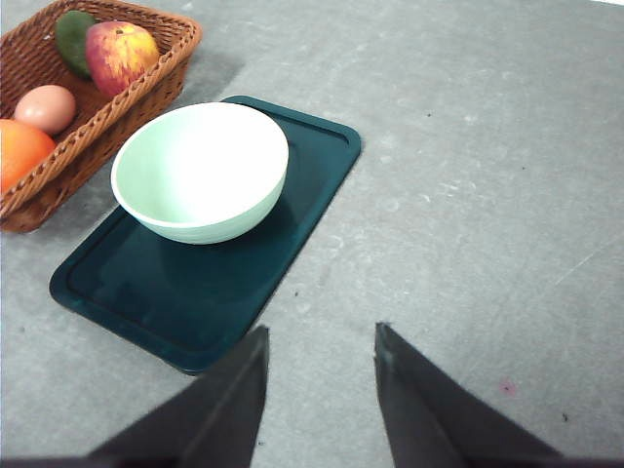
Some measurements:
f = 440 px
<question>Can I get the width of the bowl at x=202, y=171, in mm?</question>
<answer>130 millimetres</answer>
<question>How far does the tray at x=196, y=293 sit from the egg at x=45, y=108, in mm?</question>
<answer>241 millimetres</answer>
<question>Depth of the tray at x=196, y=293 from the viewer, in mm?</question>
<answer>339 millimetres</answer>
